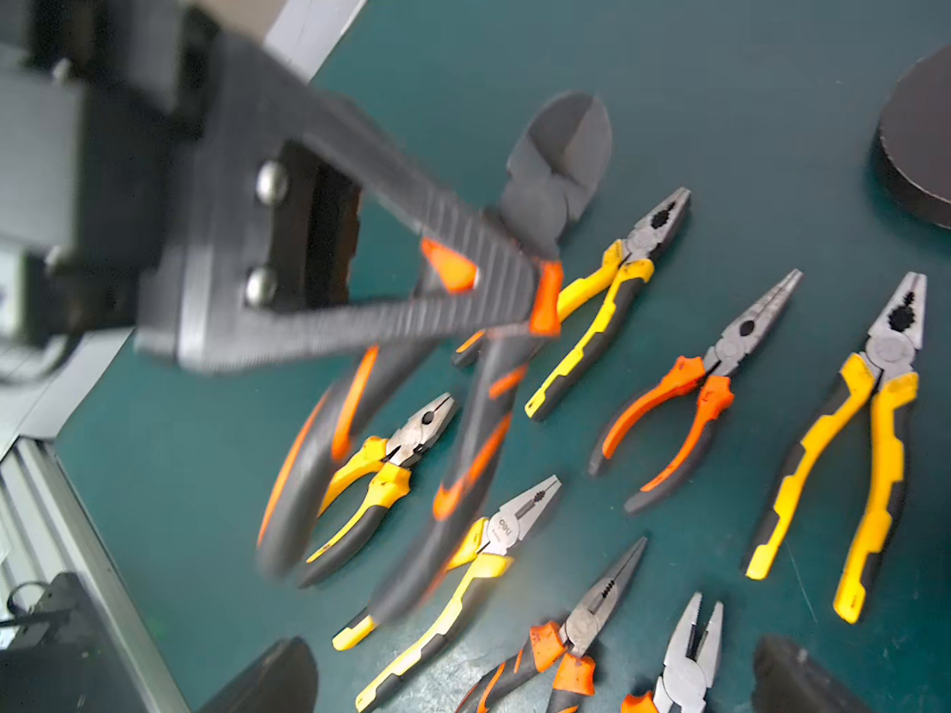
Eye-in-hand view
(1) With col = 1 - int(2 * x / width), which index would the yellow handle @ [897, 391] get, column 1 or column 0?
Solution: column 0
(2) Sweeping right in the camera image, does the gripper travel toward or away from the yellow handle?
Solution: toward
